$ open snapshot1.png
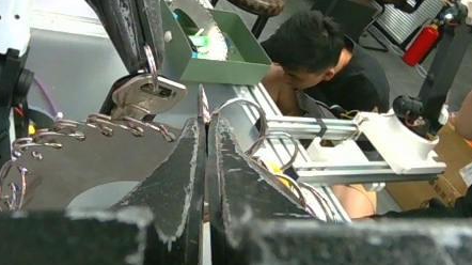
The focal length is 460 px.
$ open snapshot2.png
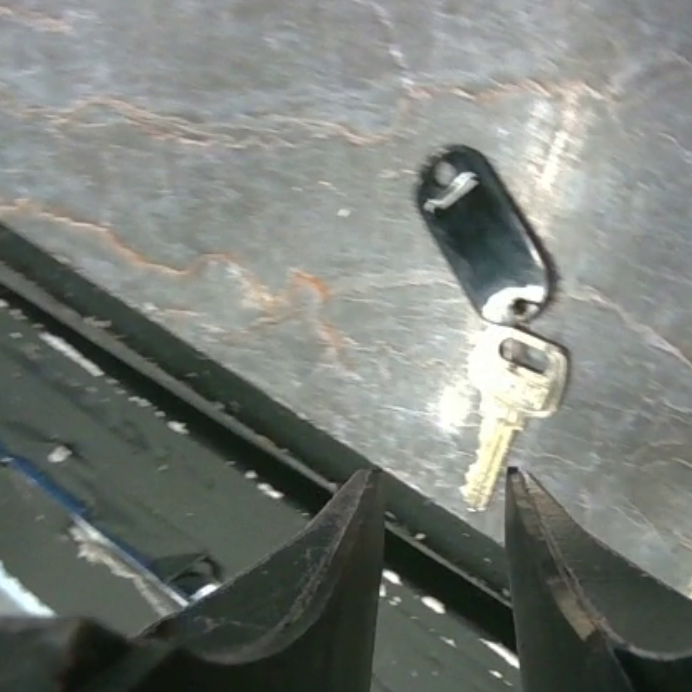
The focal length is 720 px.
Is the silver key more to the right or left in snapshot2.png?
right
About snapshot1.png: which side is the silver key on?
left
